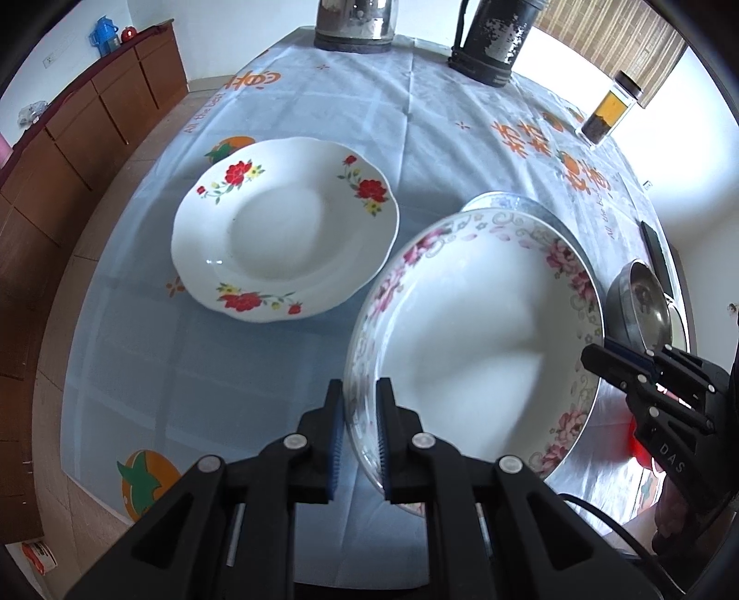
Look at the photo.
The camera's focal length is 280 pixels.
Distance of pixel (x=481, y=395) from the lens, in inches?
about 6.0in

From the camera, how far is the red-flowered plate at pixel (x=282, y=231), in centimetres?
about 21.9cm

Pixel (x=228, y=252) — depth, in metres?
about 0.207m

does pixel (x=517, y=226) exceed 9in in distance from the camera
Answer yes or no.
no

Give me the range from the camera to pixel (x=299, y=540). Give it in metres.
about 0.155m

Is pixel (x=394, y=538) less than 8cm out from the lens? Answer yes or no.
no

